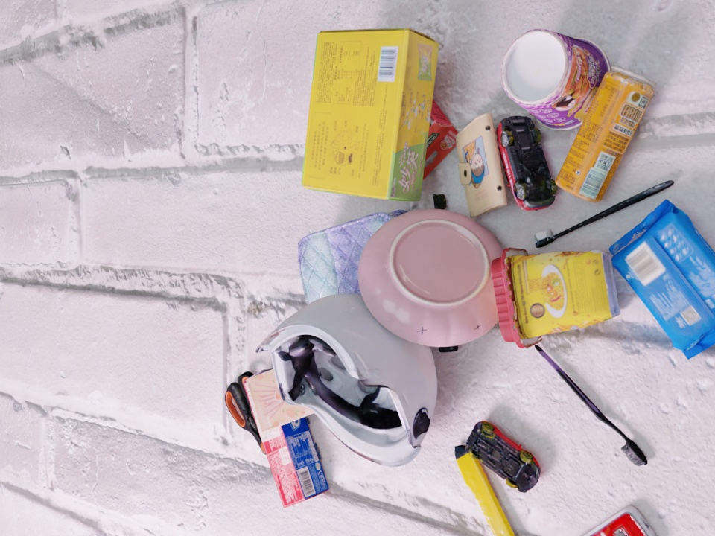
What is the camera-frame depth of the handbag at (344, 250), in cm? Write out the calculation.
Edges: (307, 302), (404, 210)
Physical span across the line of sight ≈ 18.7 cm
Span in pixels = √((404 − 307)² + (302 − 210)²) = 134 px
Focal length ≈ 680 px
Distance from the camera = focal length × physical span ÷ span in pixels = 680 × 18.7 ÷ 134 = 94.9 cm
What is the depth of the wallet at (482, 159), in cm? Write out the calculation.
Edges: (471, 121), (488, 211)
Physical span across the line of sight ≈ 11.6 cm
Span in pixels = √((488 − 471)² + (211 − 121)²) = 92 px
Distance from the camera = focal length × physical span ÷ span in pixels = 680 × 11.6 ÷ 92 = 85.7 cm
